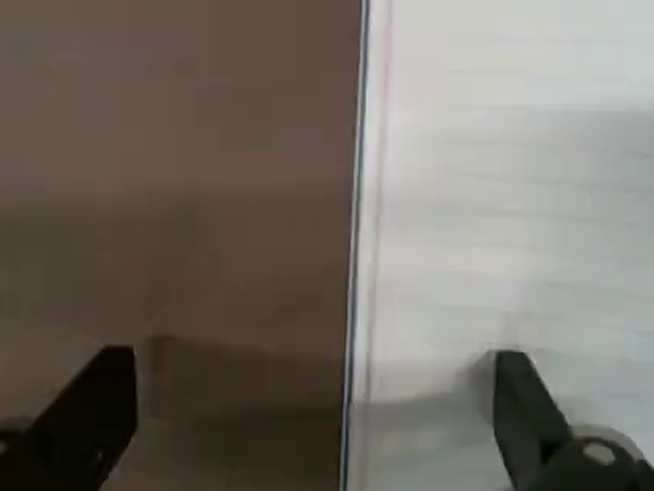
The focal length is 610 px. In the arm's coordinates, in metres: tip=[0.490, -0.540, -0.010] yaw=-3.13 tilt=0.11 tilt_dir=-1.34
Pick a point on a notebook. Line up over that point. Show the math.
Notebook: at (604, 123)
Where the gripper would land: (317, 357)
Error right in the image ≈ 0.067 m
Error up in the image ≈ 0.058 m
Image right, in the arm's axes = (cos(yaw), sin(yaw)) = (cos(-3.13), sin(-3.13)) = (-1.000, -0.012)
Image up, in the arm's axes = (-sin(yaw), cos(yaw)) = (0.012, -1.000)
Move = error right * image right + error up * image up = 0.067 * (-1.000, -0.012) + 0.058 * (0.012, -1.000) = (-0.066, -0.059) m
New position = tip + move = (0.490, -0.540) + (-0.066, -0.059) = (0.424, -0.599) m
Length of the move = sqrt((-0.066)^2 + (-0.059)^2) = 0.089 m
Already lined up (within 0.02 m)? 0.089 >= 0.02, so no
